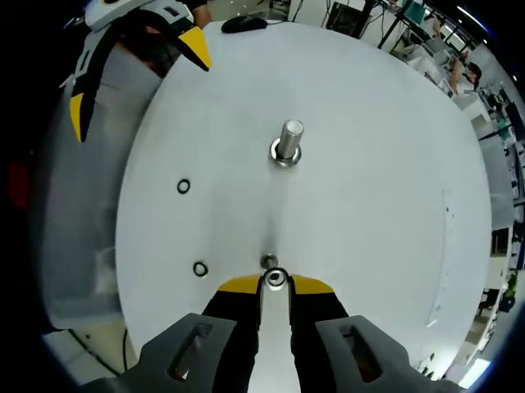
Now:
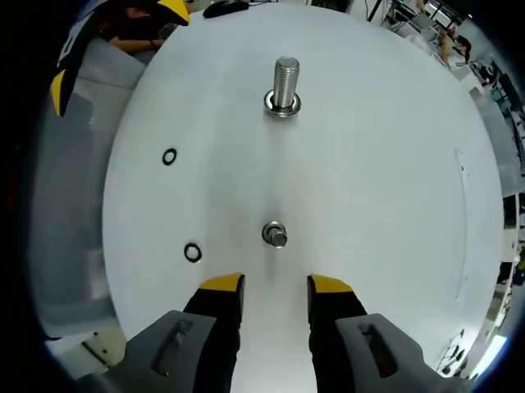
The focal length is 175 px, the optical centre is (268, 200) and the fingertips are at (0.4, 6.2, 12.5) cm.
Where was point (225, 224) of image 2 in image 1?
[229, 250]
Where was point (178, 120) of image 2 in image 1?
[191, 151]
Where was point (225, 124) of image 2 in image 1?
[234, 164]
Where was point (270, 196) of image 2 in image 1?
[268, 232]
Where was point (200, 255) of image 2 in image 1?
[206, 271]
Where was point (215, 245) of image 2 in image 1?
[219, 265]
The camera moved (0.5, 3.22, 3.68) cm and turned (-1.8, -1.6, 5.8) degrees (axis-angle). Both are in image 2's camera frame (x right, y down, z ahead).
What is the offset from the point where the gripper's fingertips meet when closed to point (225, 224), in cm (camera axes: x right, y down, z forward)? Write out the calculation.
In image 1: (229, 250)
Lens distortion: too large to triangulate
Depth ≈ 14.7 cm
Right of the camera = (x - centre x) · depth / focal length = (225 - 268) · 14.7 / 175 = -3.6 cm
Down from the camera = (y - centre y) · depth / focal length = (224 - 200) · 14.7 / 175 = 2.0 cm
Offset = (right, down, depth) - fingertips = (-3.6, 2.0, 14.7) - (0.4, 6.2, 12.5) = (-4.0, -4.2, 2.2) cm
Is that point where the fingertips would close? no
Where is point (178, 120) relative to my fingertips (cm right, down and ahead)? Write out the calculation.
In image 1: (191, 151)
Lens distortion: too large to triangulate
Depth ≈ 16.2 cm
Right of the camera ≈ -10.1 cm
Down from the camera ≈ -9.0 cm
Offset = (right, down, depth) - fingertips = (-10.1, -9.0, 16.2) - (0.4, 6.2, 12.5) = (-10.5, -15.2, 3.7) cm
Is that point where the fingertips would close? no
